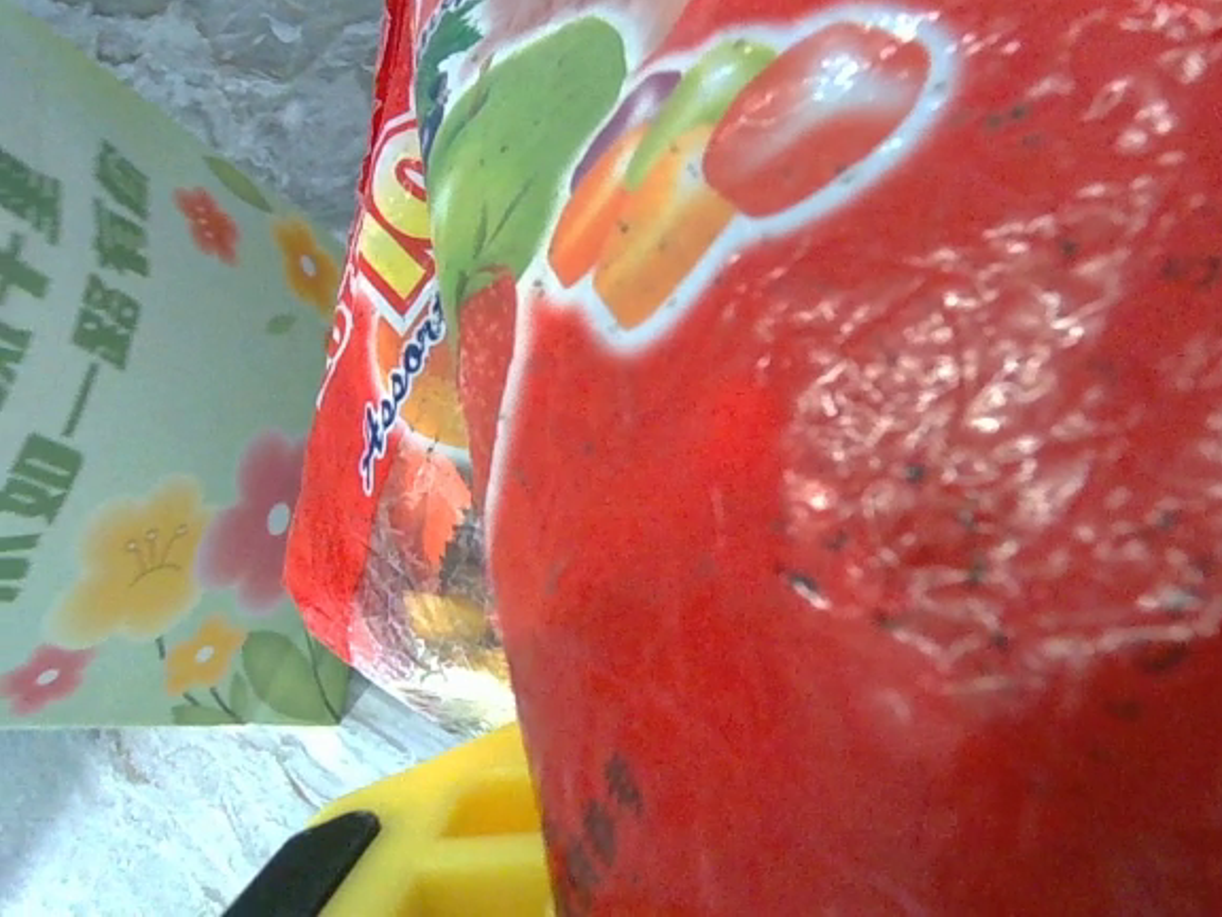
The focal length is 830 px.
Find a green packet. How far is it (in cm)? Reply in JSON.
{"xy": [164, 289], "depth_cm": 25.1}
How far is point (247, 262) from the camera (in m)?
0.293
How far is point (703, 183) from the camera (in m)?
0.061
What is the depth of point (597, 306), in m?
0.064
